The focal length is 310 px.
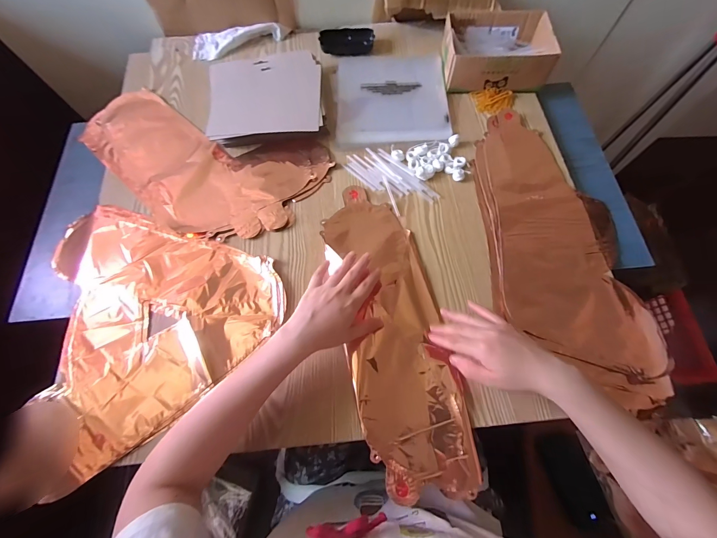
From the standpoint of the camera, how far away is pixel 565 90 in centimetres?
63.1

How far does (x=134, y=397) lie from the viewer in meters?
0.418

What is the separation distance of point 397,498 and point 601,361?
322mm

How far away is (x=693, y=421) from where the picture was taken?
0.679m

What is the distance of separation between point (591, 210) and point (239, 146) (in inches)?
24.13

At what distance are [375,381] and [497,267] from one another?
24.9cm

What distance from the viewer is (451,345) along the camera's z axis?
1.268 feet

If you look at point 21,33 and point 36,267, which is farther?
point 21,33

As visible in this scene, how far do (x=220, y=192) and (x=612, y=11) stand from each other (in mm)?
994

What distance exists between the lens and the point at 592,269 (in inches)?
18.70

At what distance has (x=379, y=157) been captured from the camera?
55.0cm

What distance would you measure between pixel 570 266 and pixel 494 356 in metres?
0.234

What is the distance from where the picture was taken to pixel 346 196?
523 millimetres

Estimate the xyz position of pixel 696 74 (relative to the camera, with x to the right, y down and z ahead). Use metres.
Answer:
(0.905, -0.520, 0.840)

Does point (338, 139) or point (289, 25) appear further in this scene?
point (289, 25)

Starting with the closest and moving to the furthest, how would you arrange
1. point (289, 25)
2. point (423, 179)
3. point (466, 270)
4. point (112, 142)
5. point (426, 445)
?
point (426, 445) → point (466, 270) → point (423, 179) → point (112, 142) → point (289, 25)

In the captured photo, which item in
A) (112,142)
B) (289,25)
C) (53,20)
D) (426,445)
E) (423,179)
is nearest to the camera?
(426,445)

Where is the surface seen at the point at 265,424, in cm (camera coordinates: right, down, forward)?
(-12.0, 20.1, 40.6)

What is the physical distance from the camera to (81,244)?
20.06 inches

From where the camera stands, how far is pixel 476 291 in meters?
0.464

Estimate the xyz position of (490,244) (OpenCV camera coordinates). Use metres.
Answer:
(0.206, -0.039, 0.489)

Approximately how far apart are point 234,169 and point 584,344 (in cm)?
61.5

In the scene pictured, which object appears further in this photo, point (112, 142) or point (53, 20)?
point (53, 20)
